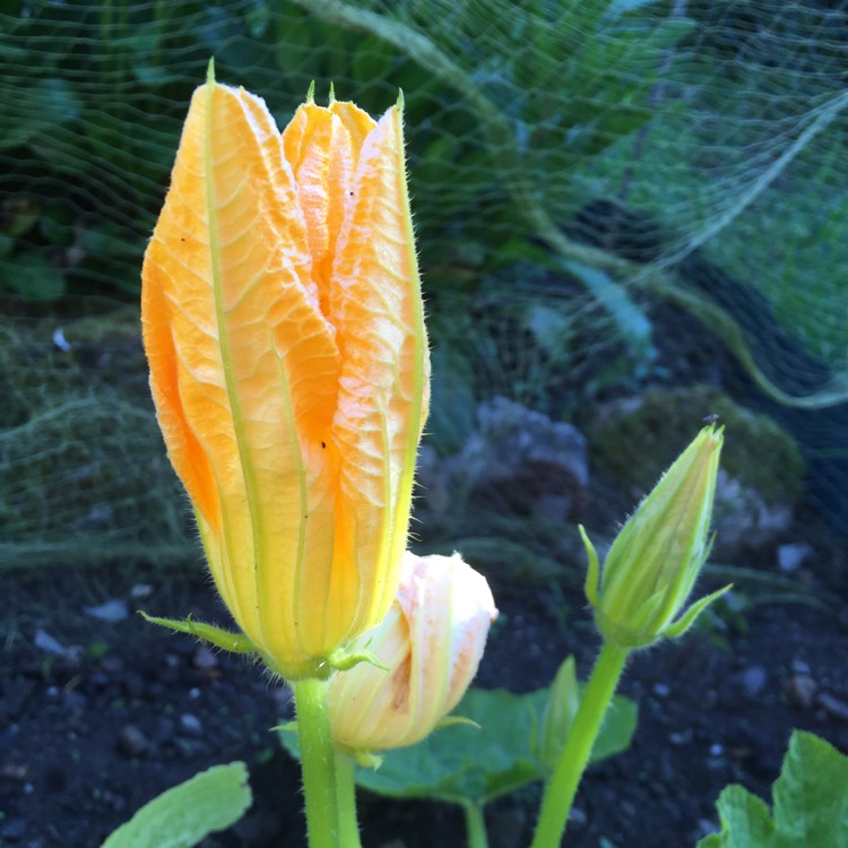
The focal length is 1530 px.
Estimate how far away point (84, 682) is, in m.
0.491
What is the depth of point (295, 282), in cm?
23.8
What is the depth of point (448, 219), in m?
0.619
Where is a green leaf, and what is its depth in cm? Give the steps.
Pixel: (481, 750)
Opposite edges: (291, 753), (633, 716)
Size in pixels = sqrt((633 - 291)^2 + (753 - 716)^2) = 344 px
Real size ≈ 10.1 cm
Depth = focal length * real size / size in pixels = 1530 * 10.1 / 344 = 44.9 cm
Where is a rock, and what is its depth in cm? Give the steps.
Pixel: (741, 472)
Opposite edges: (603, 408), (793, 505)
Size in pixels = sqrt((793 - 603)^2 + (505 - 408)^2) = 213 px
Real size ≈ 9.2 cm
Depth = focal length * real size / size in pixels = 1530 * 9.2 / 213 = 66.1 cm
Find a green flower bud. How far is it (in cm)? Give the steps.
Pixel: (659, 553)
Opposite edges: (619, 646), (716, 429)
Size in pixels = sqrt((716 - 619)^2 + (646 - 429)^2) = 238 px
Real size ≈ 5.1 cm
Depth = focal length * real size / size in pixels = 1530 * 5.1 / 238 = 32.8 cm
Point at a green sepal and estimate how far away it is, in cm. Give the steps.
Pixel: (206, 633)
Opposite edges: (139, 613), (258, 649)
Size in pixels = sqrt((258 - 139)^2 + (649 - 613)^2) = 124 px
Real size ≈ 2.1 cm
Depth = focal length * real size / size in pixels = 1530 * 2.1 / 124 = 25.9 cm
